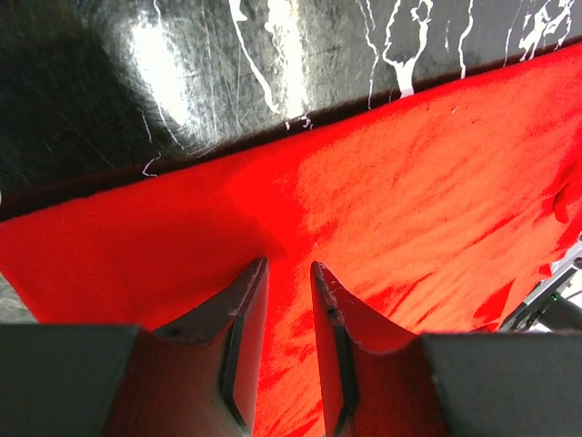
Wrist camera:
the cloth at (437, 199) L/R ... right
